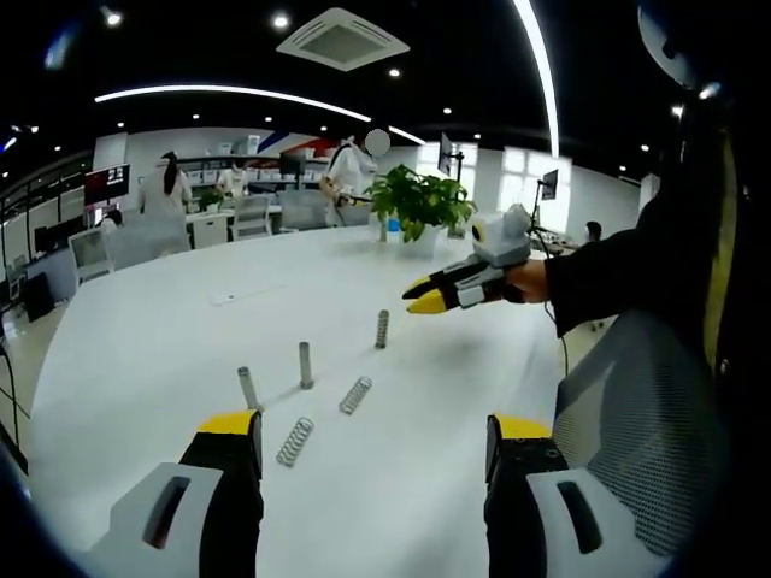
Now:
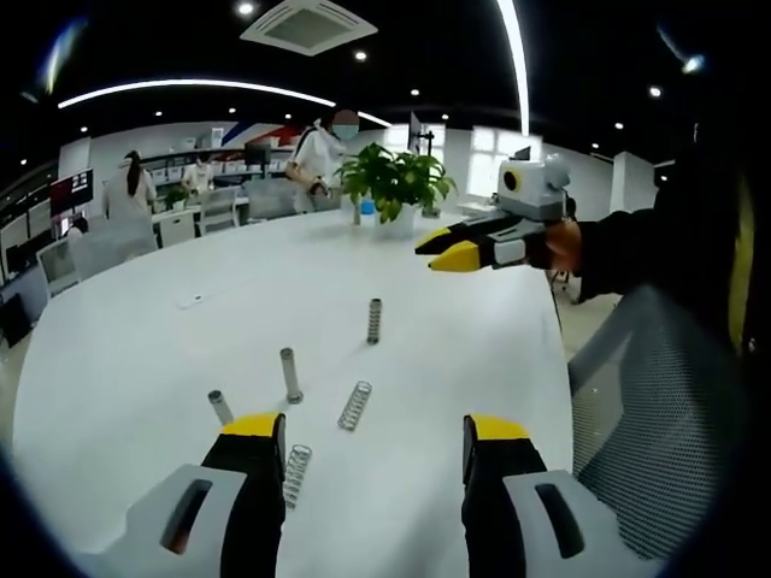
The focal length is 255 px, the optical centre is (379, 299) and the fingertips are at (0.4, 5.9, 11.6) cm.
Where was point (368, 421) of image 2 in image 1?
[366, 409]
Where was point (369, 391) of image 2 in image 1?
[369, 386]
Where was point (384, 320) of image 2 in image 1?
[391, 329]
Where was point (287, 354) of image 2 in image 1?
[304, 347]
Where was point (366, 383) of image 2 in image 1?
[368, 379]
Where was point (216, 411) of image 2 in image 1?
[241, 384]
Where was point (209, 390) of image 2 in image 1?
[238, 367]
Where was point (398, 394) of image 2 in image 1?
[397, 390]
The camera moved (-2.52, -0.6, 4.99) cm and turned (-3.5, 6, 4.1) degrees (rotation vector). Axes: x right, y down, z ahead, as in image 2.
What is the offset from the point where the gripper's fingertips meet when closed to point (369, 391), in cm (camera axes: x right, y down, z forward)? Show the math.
Same point in image 1: (369, 386)
Lens distortion: small
Corrected for the turn = (369, 386) rotated by (3.5, -6, -4.1) degrees = (348, 371)
Parallax in x = 348 − 369 = -21 px
Pixels from centre = 348 − 379 = -31 px
Depth = (focal length × move right − pixels from centre × move ahead) / parallax = (255 × (-2.52) − (-31) × 4.99) / (-21) = (-642.6 − (-154.69)) / (-21) = -487.91 / (-21) = 23.2 cm
Right of the camera ≈ -1.0 cm
Down from the camera ≈ 8.8 cm
Offset = (right, down, depth) − fingertips = (-1.0, 8.8, 23.2) − (0.4, 5.9, 11.6) = (-1.4, 2.9, 11.6) cm
Would the fingertips close on that exact spot? no
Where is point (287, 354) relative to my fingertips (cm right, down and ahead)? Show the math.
Same point in image 1: (304, 347)
Lens distortion: too large to triangulate
Depth ≈ 19.8 cm
Right of the camera ≈ -7.6 cm
Down from the camera ≈ 4.5 cm
Offset = (right, down, depth) − fingertips = (-7.6, 4.5, 19.8) − (0.4, 5.9, 11.6) = (-8.0, -1.4, 8.2) cm
Would the fingertips close on that exact spot? no
